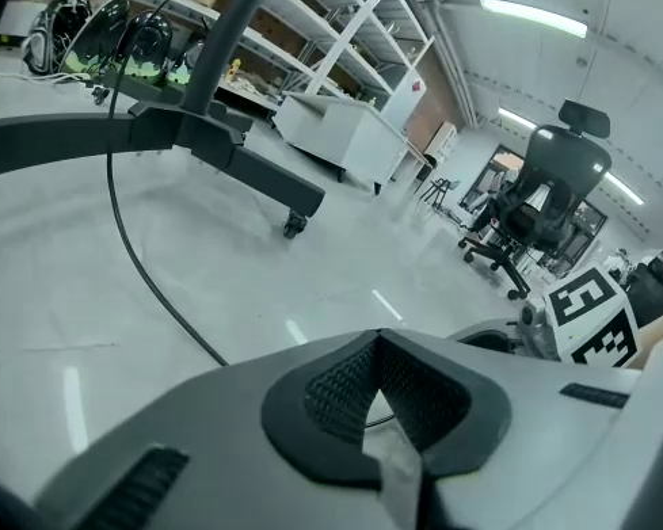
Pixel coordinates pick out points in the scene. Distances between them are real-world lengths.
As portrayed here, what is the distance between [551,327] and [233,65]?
2190 mm

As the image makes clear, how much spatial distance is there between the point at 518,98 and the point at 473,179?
99.80 inches

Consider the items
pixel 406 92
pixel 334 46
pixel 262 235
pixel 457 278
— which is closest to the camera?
pixel 262 235

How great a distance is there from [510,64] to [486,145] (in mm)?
2786

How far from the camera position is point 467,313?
515mm

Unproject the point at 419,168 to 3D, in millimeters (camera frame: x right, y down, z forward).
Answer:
(1788, -1997, 3651)

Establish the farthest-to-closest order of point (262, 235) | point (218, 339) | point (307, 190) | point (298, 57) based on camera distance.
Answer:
point (298, 57), point (262, 235), point (307, 190), point (218, 339)

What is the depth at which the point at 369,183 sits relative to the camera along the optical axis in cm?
152.8

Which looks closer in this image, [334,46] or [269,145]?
[269,145]

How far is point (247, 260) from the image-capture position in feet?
1.008

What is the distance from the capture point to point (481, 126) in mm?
3807

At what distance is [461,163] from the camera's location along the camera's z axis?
4.400 metres

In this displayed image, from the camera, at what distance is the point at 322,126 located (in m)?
1.024

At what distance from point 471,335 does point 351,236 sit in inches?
16.22

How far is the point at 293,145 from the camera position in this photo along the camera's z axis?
1.210m

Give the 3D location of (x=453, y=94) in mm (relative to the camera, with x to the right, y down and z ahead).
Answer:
(2592, -3829, 3050)

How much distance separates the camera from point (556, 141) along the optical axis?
565 mm

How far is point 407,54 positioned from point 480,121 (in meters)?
4.108

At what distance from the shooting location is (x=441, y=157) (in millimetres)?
4161

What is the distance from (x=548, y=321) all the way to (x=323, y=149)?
1161 mm

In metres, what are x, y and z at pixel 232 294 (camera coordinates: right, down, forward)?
(-0.122, 0.038, 0.252)

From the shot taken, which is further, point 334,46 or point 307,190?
point 334,46

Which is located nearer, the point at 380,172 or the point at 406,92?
the point at 380,172
